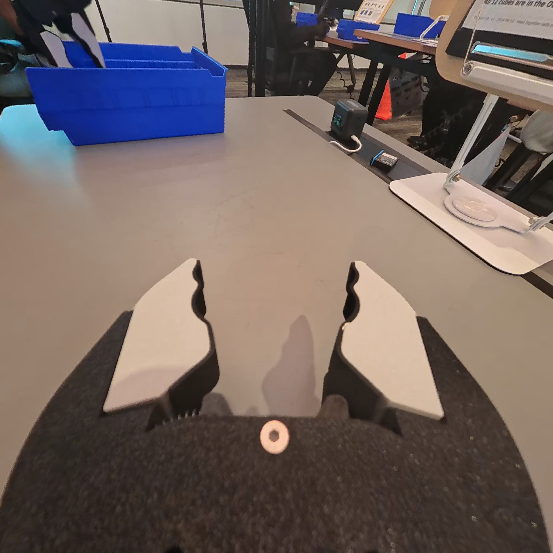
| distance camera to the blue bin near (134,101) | 37.7 centimetres |
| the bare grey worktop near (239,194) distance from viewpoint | 34.3 centimetres |
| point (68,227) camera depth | 27.0 centimetres |
